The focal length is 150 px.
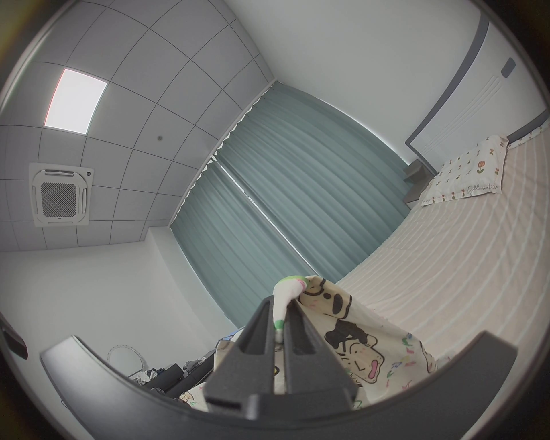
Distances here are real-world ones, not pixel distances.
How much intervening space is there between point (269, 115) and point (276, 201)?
1275 mm

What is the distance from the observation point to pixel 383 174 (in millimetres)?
1396

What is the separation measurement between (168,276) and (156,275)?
345 mm

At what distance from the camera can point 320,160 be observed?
1.634 meters

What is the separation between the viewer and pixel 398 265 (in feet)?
2.276

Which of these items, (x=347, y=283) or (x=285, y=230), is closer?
(x=347, y=283)

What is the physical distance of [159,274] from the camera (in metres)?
2.120

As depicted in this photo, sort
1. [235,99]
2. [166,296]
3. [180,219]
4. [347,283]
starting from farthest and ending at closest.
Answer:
[180,219]
[166,296]
[235,99]
[347,283]

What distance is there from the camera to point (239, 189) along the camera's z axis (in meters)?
2.026

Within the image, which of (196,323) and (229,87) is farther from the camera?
(196,323)

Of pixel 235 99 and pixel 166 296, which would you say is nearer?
pixel 235 99

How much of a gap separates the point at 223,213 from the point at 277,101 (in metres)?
1.862

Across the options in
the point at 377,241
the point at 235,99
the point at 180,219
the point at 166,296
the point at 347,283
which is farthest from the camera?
the point at 180,219

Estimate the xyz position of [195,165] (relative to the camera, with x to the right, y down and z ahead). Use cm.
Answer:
(-129.8, -89.4, 215.9)

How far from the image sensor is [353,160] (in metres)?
1.502

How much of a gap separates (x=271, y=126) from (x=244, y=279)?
2202 millimetres

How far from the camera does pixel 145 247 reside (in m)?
2.298

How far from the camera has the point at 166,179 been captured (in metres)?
1.921

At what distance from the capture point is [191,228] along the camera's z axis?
7.918ft

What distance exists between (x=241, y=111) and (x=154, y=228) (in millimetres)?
2593

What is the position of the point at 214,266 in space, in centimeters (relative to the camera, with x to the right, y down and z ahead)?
(-95.6, 74.3, 221.6)

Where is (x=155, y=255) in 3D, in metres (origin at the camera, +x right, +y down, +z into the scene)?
(-2.122, 0.624, 2.166)

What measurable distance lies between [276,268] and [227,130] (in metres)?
2.195
